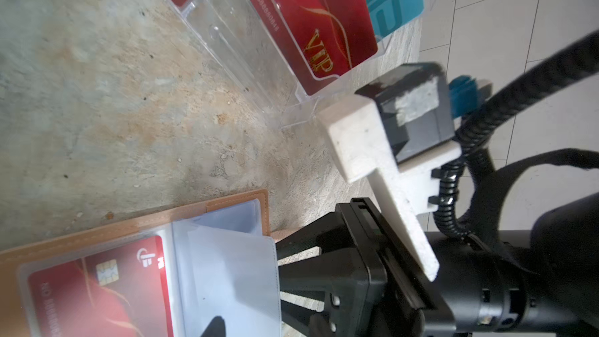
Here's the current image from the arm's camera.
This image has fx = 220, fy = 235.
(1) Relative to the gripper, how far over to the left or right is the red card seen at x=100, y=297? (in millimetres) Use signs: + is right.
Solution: -82
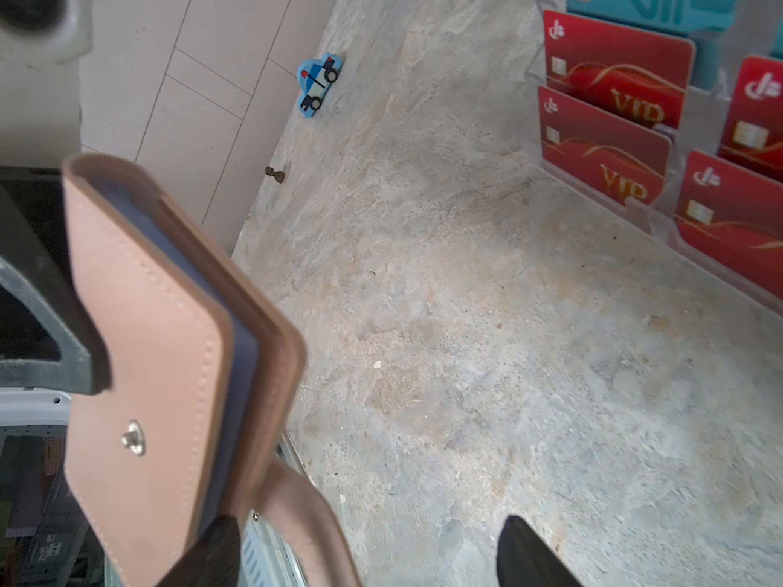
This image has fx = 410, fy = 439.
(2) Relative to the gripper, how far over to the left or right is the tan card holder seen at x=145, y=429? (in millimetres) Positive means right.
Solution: -51
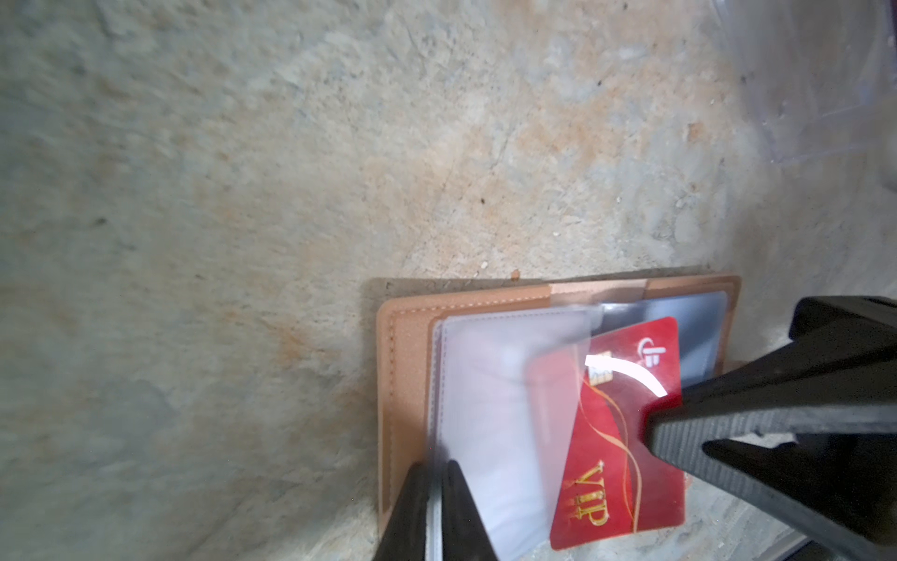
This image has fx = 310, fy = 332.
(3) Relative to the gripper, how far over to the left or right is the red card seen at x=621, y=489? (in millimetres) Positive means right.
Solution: 75
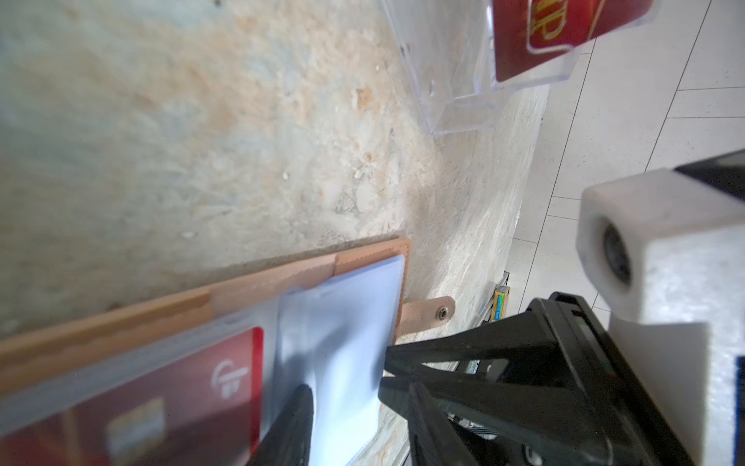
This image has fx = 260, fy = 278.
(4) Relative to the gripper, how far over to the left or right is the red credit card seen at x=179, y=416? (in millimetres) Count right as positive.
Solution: -42
